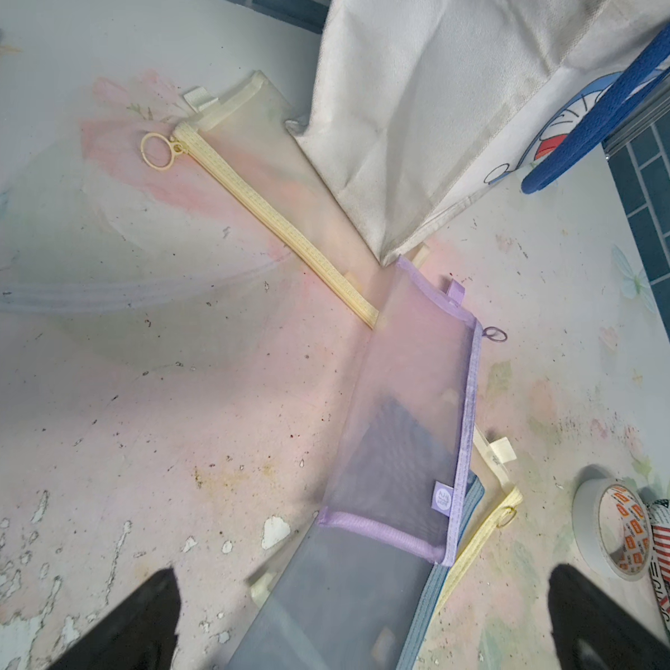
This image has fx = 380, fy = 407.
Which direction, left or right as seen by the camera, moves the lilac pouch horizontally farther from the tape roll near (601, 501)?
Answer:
left
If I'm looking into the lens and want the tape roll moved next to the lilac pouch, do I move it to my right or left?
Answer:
right
